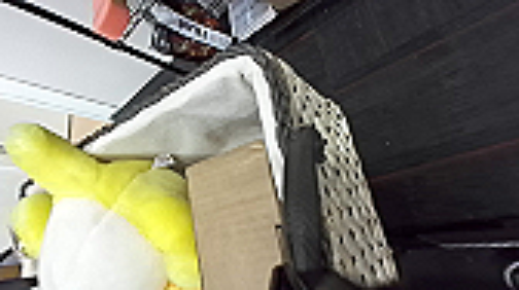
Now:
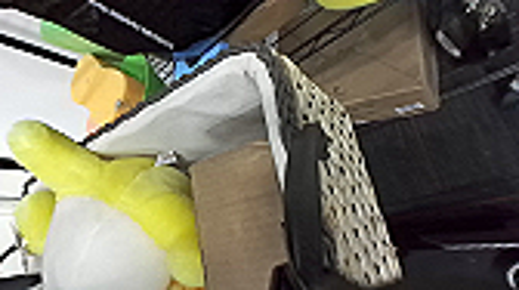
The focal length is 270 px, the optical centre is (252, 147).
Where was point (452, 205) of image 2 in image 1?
[446, 205]
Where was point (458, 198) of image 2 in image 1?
[453, 198]
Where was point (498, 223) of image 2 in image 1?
[492, 223]
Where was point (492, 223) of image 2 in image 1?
[486, 223]
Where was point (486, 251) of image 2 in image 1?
[483, 251]
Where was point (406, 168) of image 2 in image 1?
[401, 168]
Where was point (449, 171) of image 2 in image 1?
[443, 171]
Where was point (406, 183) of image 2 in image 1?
[401, 183]
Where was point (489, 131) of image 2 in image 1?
[483, 132]
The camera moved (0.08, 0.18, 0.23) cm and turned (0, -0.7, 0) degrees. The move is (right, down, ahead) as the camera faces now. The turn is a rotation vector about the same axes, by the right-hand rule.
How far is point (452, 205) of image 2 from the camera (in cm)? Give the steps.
Match in image 1: (446, 205)
Lens distortion: small
Without the rotation = (446, 205) rotated by (0, 0.7, 0) degrees = (451, 206)
Shift in x = 451 - 452 = -1 px, too small to triangulate
Estimated depth ≈ 69.6 cm
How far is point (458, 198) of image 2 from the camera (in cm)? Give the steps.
Match in image 1: (453, 198)
Lens distortion: small
Without the rotation = (453, 198) rotated by (0, 0.7, 0) degrees = (458, 198)
Shift in x = 458 - 458 = 0 px, too small to triangulate
Estimated depth ≈ 69.0 cm
